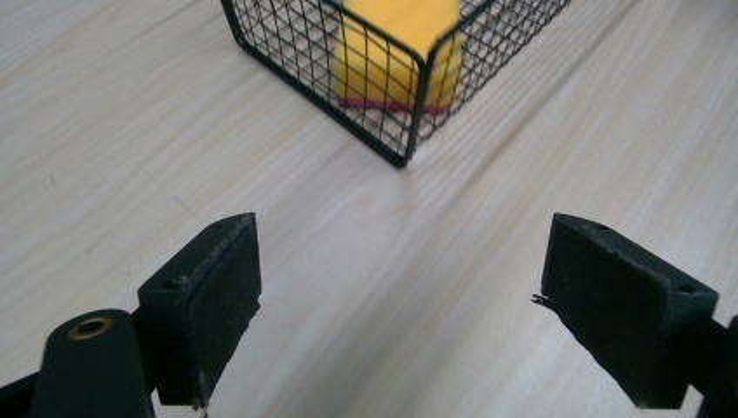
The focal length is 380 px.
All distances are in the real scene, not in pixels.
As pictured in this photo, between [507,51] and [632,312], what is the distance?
0.221 meters

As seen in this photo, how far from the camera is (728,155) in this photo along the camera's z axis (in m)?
0.212

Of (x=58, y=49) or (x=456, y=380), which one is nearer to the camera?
(x=456, y=380)

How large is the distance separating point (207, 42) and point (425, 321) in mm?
227

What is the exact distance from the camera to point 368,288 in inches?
7.14

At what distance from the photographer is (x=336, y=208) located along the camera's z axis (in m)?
0.200

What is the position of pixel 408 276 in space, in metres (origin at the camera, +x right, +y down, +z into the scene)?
(0.020, 0.033, 0.184)

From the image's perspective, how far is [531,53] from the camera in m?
0.248

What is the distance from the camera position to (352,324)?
0.572 ft

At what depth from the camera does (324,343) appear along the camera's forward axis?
6.72 inches

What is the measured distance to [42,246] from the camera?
192 millimetres

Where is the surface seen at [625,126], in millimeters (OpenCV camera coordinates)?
(154, -49, 222)

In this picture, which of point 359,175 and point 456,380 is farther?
point 359,175

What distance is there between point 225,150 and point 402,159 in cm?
10.2

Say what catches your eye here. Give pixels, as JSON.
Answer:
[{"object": "sponge", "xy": [395, 53]}]

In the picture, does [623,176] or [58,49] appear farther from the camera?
[58,49]

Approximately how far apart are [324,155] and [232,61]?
3.85 inches

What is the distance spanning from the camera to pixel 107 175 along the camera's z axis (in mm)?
210
